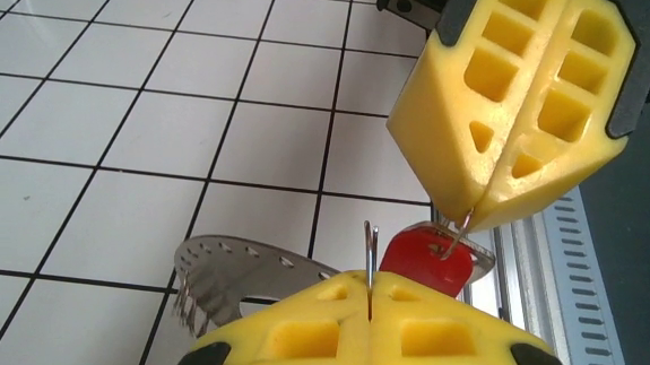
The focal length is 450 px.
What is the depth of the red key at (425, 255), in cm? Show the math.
Real size ≈ 2.0 cm
Endpoints: (391, 243), (471, 272)
Size in the image = sqrt((471 - 391)^2 + (272 - 243)^2) = 85 px
Distance from the camera = focal length * real size / size in the image = 450 * 2.0 / 85 = 10.6 cm
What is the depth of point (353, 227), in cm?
37.5
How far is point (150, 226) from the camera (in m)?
0.36
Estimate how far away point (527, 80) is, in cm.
10.0
